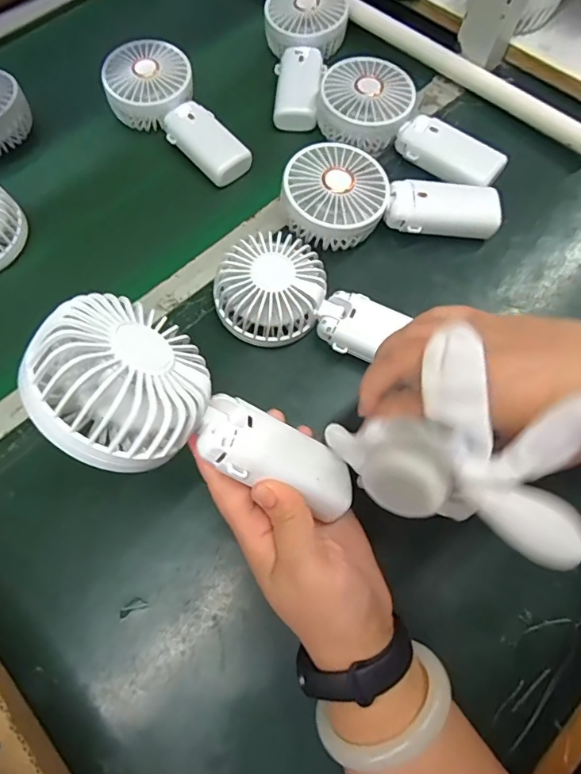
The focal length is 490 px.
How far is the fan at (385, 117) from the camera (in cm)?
46.0
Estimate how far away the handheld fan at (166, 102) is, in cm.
48.3
